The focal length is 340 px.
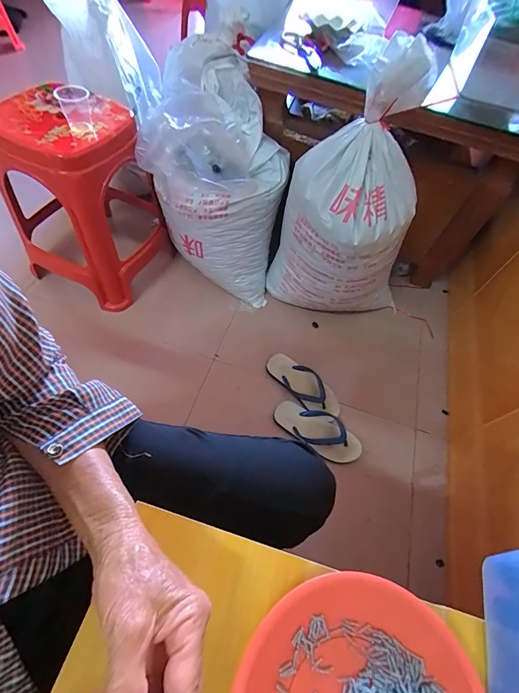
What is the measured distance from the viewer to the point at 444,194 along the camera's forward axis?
909 millimetres

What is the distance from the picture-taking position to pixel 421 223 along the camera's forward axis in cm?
101.9

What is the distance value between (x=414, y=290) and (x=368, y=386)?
1.427ft

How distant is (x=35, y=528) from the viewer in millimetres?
307

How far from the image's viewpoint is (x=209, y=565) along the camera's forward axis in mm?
305

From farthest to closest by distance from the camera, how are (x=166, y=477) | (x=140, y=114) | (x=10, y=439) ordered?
(x=140, y=114) > (x=166, y=477) > (x=10, y=439)

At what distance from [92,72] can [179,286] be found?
1.846 feet

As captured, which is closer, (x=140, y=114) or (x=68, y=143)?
(x=68, y=143)

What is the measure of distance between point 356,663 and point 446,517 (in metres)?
0.624

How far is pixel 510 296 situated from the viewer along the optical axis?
2.908 feet

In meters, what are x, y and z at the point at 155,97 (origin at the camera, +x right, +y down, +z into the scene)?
(-0.306, -0.736, 1.005)

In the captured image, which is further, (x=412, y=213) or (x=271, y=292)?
(x=271, y=292)

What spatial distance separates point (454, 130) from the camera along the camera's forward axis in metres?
0.751

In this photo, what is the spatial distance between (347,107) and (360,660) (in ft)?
3.079

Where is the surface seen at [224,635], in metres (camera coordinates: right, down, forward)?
(-0.029, 0.238, 0.281)

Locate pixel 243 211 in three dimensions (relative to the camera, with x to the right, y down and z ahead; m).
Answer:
(-0.042, -0.342, 0.864)

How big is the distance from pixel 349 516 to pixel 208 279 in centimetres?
76.4

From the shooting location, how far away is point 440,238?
1026 mm

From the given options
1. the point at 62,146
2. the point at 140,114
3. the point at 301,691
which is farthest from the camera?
the point at 140,114

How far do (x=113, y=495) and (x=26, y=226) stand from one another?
95.4cm

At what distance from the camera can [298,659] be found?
27.4 cm

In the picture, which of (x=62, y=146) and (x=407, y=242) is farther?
(x=407, y=242)

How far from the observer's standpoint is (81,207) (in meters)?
0.747
